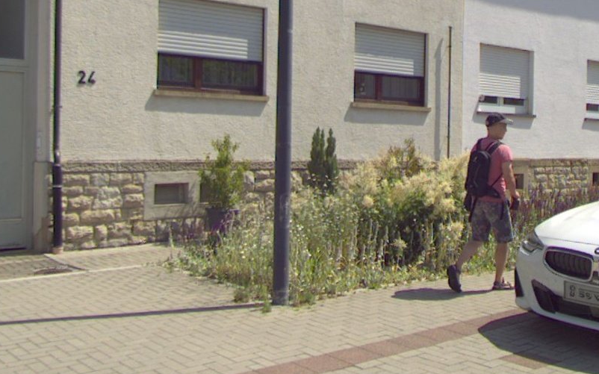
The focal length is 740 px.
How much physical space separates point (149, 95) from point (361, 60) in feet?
13.1

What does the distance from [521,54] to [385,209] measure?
796 cm

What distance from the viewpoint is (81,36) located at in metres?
9.53

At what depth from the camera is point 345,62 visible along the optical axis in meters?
12.2

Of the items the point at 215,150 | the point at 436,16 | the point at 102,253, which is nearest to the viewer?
the point at 102,253

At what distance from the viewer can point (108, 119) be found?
32.2 feet

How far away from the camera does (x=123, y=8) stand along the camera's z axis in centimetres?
988

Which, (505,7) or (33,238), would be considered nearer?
(33,238)

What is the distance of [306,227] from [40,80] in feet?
13.0

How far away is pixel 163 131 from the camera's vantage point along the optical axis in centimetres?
1028

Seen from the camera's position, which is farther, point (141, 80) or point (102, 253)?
point (141, 80)

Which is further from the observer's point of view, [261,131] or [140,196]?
[261,131]

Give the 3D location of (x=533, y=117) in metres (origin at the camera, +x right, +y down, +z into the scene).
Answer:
(4.94, -1.40, 15.38)

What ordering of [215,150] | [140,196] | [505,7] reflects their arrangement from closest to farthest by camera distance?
1. [140,196]
2. [215,150]
3. [505,7]

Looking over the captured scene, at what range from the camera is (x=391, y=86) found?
13672mm

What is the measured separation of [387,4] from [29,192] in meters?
6.62

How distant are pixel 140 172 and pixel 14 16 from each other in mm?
2646

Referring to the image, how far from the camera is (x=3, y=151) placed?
935 centimetres

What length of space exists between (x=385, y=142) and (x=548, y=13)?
215 inches

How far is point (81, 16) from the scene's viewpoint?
31.2 feet

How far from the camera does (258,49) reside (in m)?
11.3

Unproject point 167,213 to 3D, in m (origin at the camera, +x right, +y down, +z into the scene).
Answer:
(-1.82, 0.34, 10.36)

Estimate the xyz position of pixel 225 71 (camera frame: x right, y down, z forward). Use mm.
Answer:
(-1141, -1722, 11441)
